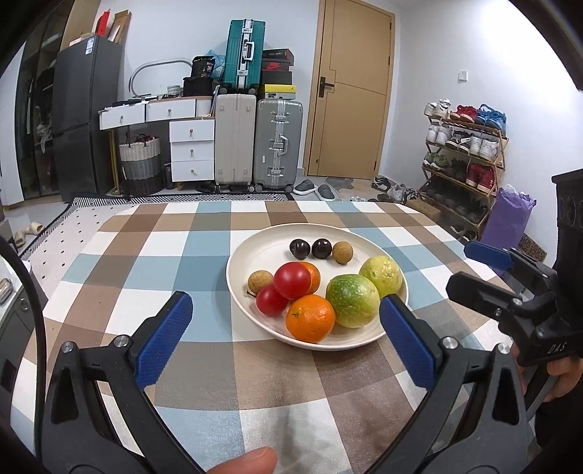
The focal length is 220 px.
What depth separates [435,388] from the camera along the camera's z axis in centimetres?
4.0

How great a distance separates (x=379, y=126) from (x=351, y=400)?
284.3 centimetres

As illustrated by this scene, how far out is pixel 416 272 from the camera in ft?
1.03

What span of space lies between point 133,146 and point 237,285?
1.85 meters

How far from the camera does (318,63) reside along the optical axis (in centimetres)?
188.1

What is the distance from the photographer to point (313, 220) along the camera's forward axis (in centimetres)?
43.6

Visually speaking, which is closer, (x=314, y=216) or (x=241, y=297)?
(x=241, y=297)

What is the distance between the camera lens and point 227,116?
1567 millimetres

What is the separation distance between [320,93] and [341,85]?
0.889 feet

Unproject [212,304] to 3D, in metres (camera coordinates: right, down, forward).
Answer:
(-0.081, 0.084, 0.231)

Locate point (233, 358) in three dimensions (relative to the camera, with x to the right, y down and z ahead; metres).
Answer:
(-0.048, 0.118, 0.175)

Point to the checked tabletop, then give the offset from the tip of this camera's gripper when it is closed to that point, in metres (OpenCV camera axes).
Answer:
(164, 263), offset (-0.169, 0.013, 0.148)

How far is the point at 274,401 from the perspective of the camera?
142mm

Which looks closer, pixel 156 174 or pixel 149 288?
pixel 149 288

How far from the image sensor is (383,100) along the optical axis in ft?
7.20

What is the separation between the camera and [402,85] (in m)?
2.02

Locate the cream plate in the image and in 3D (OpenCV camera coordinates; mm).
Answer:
(255, 241), at (-41, 17, 309)

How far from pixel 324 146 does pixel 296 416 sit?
2539mm

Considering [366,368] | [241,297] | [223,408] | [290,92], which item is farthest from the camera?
[290,92]
